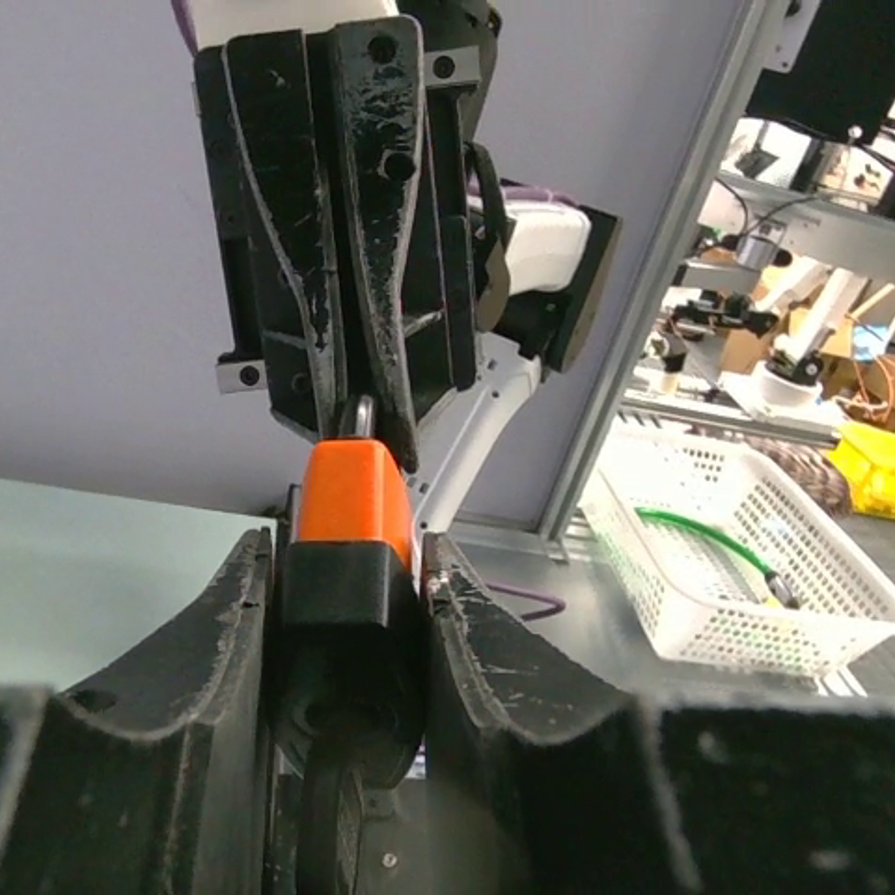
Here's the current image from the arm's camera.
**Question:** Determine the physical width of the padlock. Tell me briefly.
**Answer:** To grasp the padlock, the gripper must open about 0.019 metres.

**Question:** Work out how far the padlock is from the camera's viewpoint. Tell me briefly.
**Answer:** Seen from the camera, the padlock lies at a depth of 0.122 metres.

